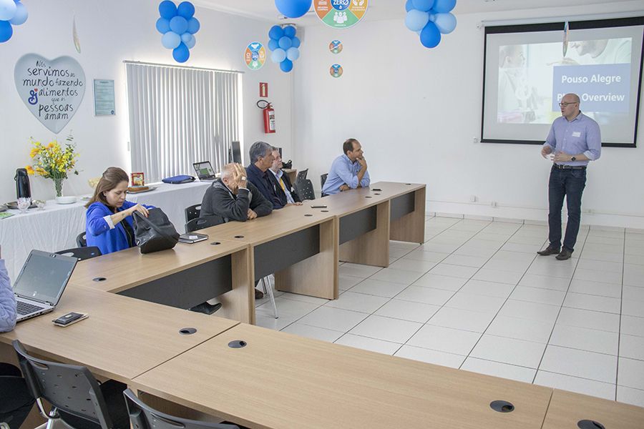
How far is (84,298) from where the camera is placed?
9.43 ft

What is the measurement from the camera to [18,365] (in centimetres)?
278

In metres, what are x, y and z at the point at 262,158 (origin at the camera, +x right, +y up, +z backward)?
(-0.55, 0.52, -5.32)

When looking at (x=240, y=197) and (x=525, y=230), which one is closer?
(x=240, y=197)

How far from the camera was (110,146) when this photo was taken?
21.9ft

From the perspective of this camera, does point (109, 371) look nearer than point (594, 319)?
Yes

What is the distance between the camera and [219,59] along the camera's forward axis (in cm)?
821

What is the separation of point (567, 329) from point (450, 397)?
9.52 ft

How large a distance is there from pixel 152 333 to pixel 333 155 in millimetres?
7668

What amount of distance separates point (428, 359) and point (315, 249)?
5.24ft

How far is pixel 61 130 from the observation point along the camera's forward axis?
6.07m

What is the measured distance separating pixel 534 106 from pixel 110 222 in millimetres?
6476

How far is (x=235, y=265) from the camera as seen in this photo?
4.02 metres

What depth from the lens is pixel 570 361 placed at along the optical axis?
384 cm

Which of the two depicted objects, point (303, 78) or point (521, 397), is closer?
point (521, 397)

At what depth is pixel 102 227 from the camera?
12.4 feet

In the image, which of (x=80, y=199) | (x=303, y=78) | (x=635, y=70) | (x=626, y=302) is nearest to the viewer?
(x=626, y=302)

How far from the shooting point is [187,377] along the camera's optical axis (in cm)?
202

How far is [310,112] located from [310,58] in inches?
35.5

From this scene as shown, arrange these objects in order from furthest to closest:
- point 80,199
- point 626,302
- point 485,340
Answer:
point 80,199 → point 626,302 → point 485,340

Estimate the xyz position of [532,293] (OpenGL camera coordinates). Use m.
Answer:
(1.91, -0.72, -5.23)

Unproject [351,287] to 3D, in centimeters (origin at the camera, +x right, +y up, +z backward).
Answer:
(28, -69, -547)

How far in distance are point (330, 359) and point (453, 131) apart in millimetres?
7140
